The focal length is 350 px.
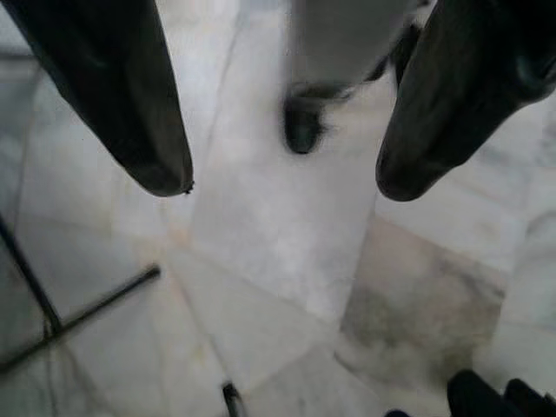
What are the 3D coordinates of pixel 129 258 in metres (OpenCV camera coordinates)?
(-0.273, 0.088, 0.641)

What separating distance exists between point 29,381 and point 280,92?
752 millimetres

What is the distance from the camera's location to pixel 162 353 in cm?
65.5

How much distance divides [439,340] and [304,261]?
0.983ft

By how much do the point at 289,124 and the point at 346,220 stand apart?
19.6cm

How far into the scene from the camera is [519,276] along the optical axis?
65.5cm

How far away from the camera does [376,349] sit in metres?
0.653

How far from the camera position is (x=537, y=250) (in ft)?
2.140

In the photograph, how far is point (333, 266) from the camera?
25.16 inches

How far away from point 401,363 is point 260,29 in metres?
0.662

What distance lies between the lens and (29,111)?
62.5 cm

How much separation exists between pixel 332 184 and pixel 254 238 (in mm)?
169

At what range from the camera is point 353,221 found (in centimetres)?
63.2

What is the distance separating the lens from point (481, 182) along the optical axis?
0.635 m

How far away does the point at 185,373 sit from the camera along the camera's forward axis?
25.89 inches

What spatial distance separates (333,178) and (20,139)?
1.870ft

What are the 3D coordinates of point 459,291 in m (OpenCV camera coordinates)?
(0.338, 0.151, 0.650)

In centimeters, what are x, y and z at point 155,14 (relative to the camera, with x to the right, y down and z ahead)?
(-2.8, -4.5, 8.1)
